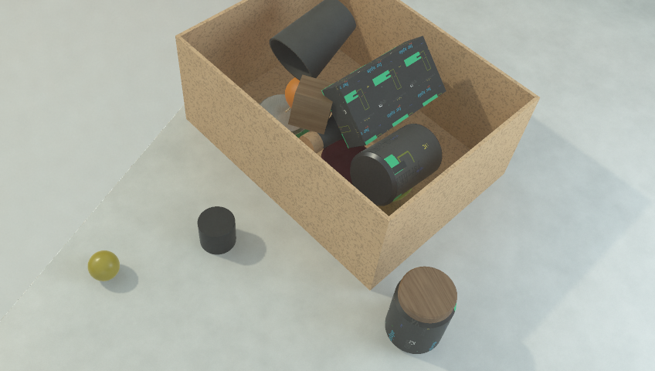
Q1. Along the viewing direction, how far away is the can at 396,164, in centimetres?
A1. 83.5

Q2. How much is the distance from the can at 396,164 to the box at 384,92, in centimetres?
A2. 11.0

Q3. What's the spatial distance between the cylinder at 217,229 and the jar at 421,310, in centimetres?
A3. 28.9

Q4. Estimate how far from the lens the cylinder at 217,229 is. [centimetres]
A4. 90.0

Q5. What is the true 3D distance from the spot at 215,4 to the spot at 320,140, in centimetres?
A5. 143.8

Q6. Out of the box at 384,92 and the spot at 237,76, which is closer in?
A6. box at 384,92

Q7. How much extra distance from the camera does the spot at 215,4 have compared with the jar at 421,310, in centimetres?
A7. 140.1

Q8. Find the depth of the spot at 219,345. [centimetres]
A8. 85.4

